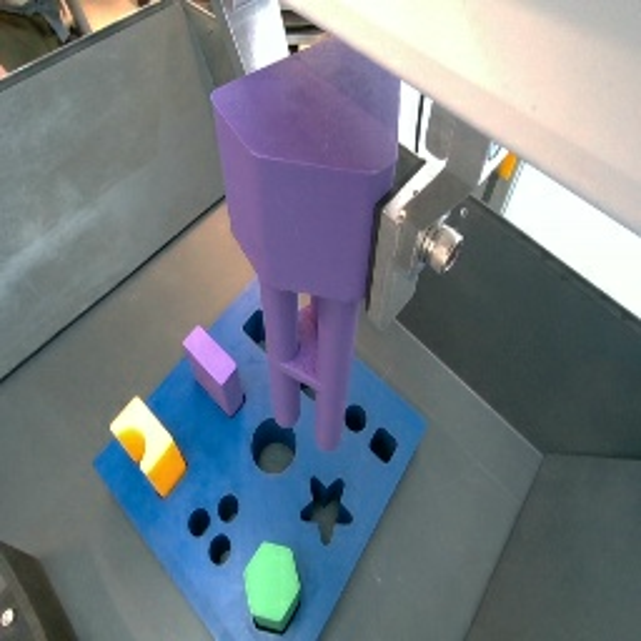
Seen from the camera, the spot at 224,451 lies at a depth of 36.8 centimetres.
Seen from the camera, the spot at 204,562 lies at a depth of 32.6 centimetres.
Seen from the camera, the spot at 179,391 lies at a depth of 39.4 centimetres.
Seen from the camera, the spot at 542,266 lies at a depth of 36.1 centimetres.
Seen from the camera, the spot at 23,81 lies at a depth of 45.6 centimetres.
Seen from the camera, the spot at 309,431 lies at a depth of 37.8 centimetres.
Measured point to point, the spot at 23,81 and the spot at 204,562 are 46.0 centimetres apart.
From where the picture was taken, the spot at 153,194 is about 53.3 centimetres away.
